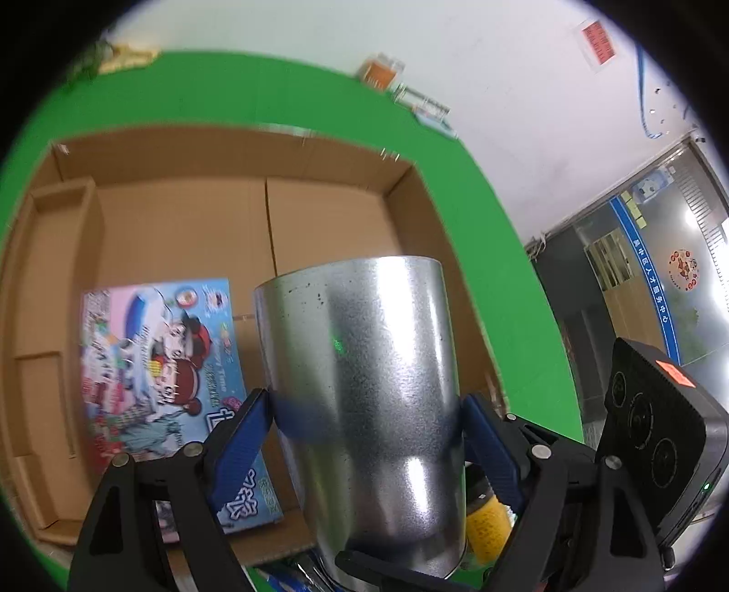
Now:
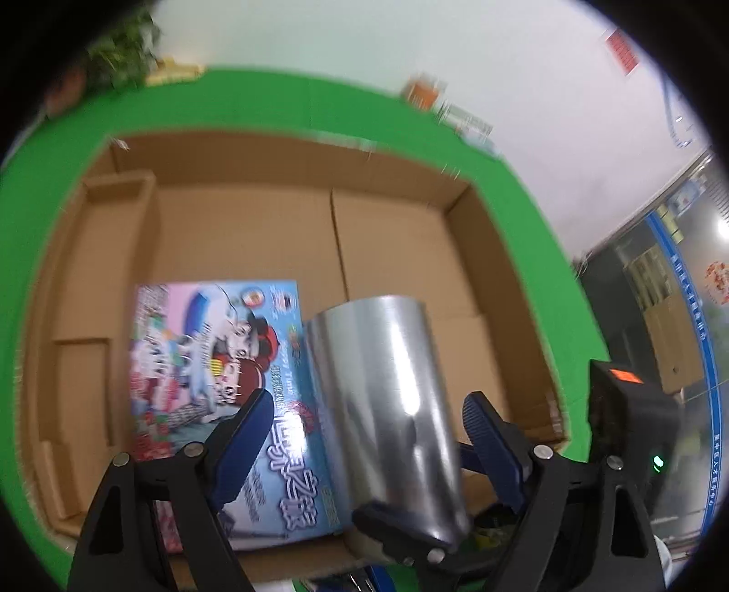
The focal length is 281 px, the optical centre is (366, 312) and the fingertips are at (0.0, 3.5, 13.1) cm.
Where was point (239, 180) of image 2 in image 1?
[176, 171]
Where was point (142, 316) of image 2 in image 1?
[88, 323]
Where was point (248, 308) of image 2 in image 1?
[182, 308]
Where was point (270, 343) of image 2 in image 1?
[203, 341]
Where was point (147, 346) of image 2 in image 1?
[94, 351]
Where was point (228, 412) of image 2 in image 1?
[170, 411]
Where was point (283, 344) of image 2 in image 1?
[215, 342]
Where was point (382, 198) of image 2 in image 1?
[319, 184]
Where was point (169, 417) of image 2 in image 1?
[118, 419]
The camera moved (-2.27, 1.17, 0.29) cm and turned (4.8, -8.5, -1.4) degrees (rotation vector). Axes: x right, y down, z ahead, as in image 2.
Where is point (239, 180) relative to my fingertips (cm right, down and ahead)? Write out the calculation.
In image 1: (176, 171)
Lens distortion: too large to triangulate
Depth by eye ≈ 25.4 cm
Right of the camera ≈ -13.5 cm
Down from the camera ≈ -14.1 cm
From the fingertips = (right, down, depth) − fingertips = (-13.5, -14.1, 25.4) − (0.0, 3.5, 13.1) = (-13.5, -17.6, 12.3) cm
Is that point where the fingertips would close? no
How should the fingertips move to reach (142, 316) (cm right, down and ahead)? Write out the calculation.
In image 1: (88, 323)
Lens distortion: noticeable, but triangulation still works here
With the camera's turn undone = (88, 323) rotated by (-4.8, 8.5, 1.4) degrees = (159, 338)
Shift in y = 338 − 316 = 22 px
Pixels from centre = 338 − 312 = 26 px
Depth = (focal length × move down − pixels from centre × move ahead) / shift = (281 × 1.17 − 26 × 0.29) / 22 = (328.77 − 7.54) / 22 = 321.23 / 22 = 14.6 cm
Right of the camera ≈ -15.2 cm
Down from the camera ≈ 0.3 cm
From the fingertips = (right, down, depth) − fingertips = (-15.2, 0.3, 14.6) − (0.0, 3.5, 13.1) = (-15.2, -3.2, 1.5) cm
Is that point where the fingertips would close? no
